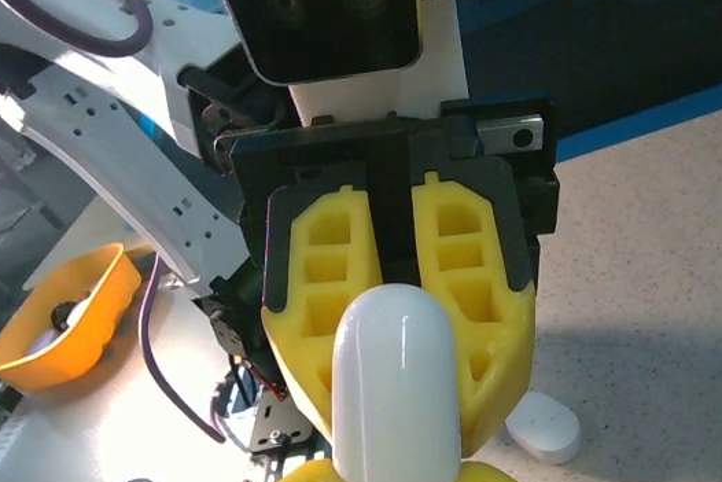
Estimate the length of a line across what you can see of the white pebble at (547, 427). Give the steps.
Physical span ≈ 4.4 cm
Endpoints: (529, 453), (564, 405)
Span in pixels = sqrt((564 - 529)^2 + (453 - 405)^2) = 59 px
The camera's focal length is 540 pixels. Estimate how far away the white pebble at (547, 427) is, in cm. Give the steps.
Depth = focal length * physical span / span in pixels = 540 * 4.4 / 59 = 40.3 cm
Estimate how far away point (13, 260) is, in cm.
303.9
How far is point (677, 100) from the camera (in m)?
0.687
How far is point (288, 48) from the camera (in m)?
0.126
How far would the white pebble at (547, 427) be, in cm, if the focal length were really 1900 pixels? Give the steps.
Depth = focal length * physical span / span in pixels = 1900 * 4.4 / 59 = 141.7 cm
